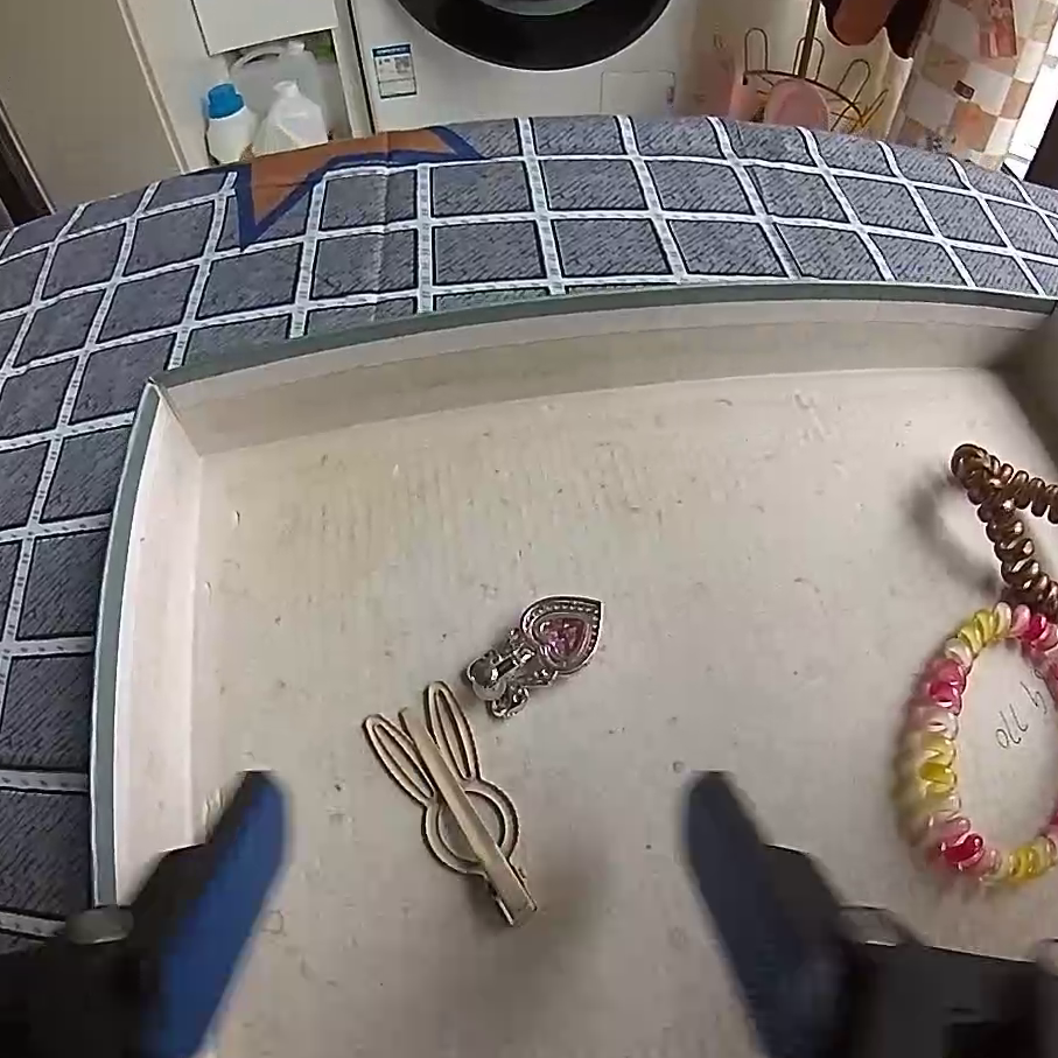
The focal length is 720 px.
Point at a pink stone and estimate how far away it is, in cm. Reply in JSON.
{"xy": [541, 649], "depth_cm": 15.7}
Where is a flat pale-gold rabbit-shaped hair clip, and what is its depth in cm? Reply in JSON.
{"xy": [460, 807], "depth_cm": 14.8}
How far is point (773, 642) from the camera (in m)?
0.161
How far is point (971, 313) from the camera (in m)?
0.177
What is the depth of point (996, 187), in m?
0.247
